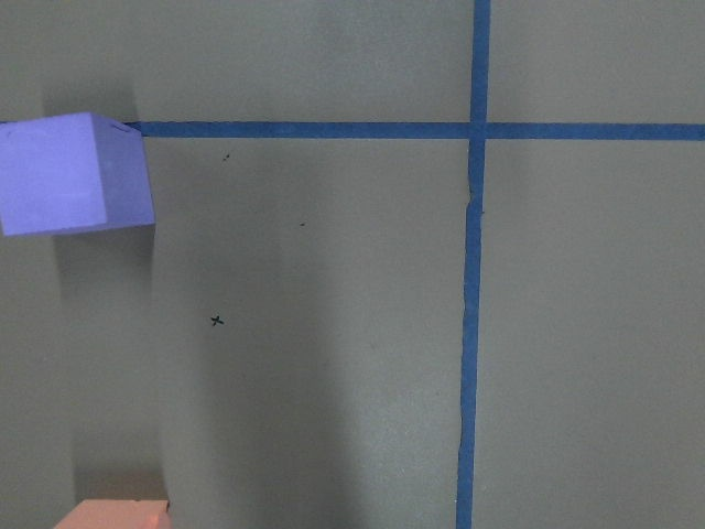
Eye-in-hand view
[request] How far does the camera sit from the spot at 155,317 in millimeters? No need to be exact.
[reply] 337 millimeters
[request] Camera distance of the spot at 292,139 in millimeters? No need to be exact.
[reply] 324 millimeters
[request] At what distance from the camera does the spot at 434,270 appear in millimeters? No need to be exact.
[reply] 327 millimeters
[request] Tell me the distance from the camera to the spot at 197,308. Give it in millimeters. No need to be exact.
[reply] 335 millimeters
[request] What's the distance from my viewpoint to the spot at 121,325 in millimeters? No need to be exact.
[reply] 338 millimeters
